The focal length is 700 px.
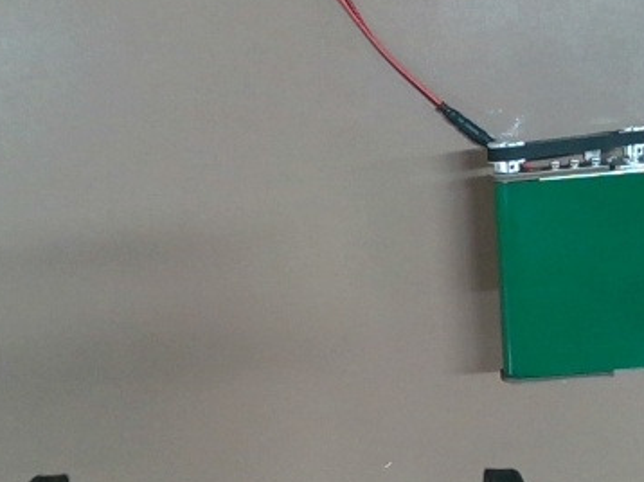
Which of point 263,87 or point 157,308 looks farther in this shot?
point 157,308

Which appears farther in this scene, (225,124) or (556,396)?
(556,396)

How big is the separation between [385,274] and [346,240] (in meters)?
0.044

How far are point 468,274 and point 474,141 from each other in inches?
4.32

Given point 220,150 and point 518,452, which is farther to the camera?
point 518,452

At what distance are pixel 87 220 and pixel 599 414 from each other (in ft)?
1.526

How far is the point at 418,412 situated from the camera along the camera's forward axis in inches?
23.79

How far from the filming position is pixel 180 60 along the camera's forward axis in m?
0.549

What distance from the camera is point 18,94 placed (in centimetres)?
55.9

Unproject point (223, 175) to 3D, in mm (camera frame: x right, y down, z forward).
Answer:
(-80, -54, 567)

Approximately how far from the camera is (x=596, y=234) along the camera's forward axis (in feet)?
1.636

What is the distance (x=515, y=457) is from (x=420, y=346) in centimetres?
13.3

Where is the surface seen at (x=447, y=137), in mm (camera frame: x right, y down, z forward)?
(100, -83, 554)

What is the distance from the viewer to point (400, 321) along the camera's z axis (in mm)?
588

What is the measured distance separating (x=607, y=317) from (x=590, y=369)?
1.61 inches

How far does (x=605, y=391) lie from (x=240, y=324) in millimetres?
316

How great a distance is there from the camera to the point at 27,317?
0.599m

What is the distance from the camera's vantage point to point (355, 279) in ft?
1.907

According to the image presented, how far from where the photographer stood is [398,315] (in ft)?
1.925

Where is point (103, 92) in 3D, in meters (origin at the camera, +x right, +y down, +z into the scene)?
(-0.175, -0.119, 0.557)

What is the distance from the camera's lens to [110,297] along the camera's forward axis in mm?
592
